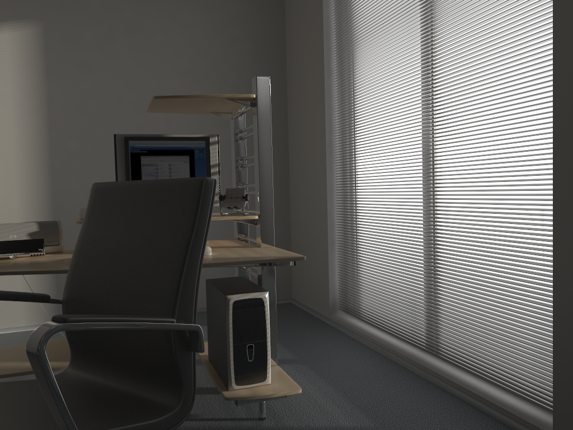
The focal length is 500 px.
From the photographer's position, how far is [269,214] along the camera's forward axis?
244 cm

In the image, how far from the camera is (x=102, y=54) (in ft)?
12.8

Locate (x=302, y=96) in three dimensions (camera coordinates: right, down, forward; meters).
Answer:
(0.13, -0.98, 4.10)

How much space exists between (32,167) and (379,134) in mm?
2585

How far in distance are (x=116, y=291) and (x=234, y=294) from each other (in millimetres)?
900

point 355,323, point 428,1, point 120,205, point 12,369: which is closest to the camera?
point 120,205

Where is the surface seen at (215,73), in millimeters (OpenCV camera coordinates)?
(-604, -1201, 4200)

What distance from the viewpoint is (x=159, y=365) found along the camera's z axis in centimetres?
122

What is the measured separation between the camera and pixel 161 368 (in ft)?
3.99

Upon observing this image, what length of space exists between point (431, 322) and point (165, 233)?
1.90 m

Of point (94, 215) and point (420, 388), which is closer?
point (94, 215)

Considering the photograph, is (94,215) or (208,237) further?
(208,237)

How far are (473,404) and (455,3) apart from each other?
1911 millimetres

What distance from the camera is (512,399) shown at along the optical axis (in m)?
2.21

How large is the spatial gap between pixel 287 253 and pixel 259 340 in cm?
40

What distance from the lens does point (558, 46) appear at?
1796 millimetres

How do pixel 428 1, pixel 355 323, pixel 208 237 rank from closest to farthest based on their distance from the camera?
1. pixel 428 1
2. pixel 355 323
3. pixel 208 237

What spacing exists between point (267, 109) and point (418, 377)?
1.60 meters

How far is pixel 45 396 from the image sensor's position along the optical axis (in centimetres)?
90

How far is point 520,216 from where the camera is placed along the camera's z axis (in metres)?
2.23

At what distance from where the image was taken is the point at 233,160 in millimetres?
2884

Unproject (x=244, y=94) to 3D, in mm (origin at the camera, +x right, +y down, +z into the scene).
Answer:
(-202, -575, 2378)

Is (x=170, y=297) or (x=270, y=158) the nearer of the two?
(x=170, y=297)
